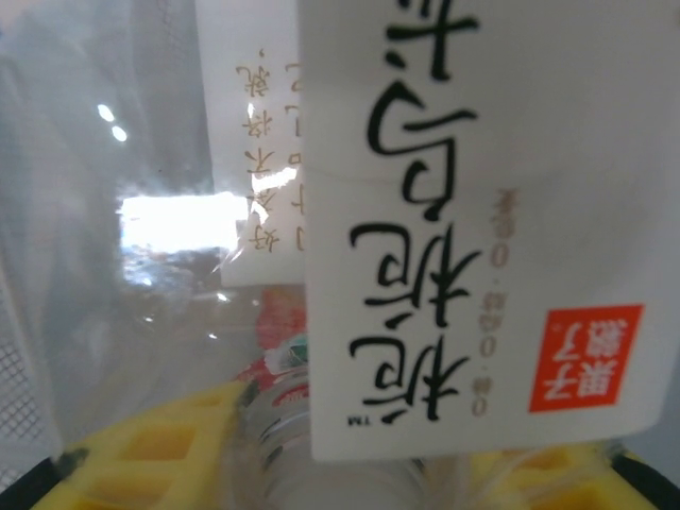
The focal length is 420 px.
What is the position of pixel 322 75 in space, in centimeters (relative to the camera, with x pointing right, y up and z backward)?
(-0.3, 3.0, -7.0)

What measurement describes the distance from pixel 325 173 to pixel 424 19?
0.030m

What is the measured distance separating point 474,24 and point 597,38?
2.2 cm

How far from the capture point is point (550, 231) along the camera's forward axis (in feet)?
0.257

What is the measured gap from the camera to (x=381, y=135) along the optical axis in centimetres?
7.2

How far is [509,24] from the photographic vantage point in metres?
0.069

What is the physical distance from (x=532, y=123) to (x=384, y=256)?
35 mm

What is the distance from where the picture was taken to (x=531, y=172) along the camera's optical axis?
0.247ft

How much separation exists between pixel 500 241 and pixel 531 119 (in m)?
0.022

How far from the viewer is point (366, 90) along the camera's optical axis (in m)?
0.070

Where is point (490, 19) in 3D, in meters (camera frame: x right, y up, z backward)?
(0.025, 0.039, -0.069)

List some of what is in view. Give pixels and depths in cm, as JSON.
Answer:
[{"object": "white-labelled bottle", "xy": [466, 211], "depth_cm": 7.6}]

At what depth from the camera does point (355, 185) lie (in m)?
0.074

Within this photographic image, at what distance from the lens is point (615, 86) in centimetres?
7.3

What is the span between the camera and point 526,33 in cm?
6.9
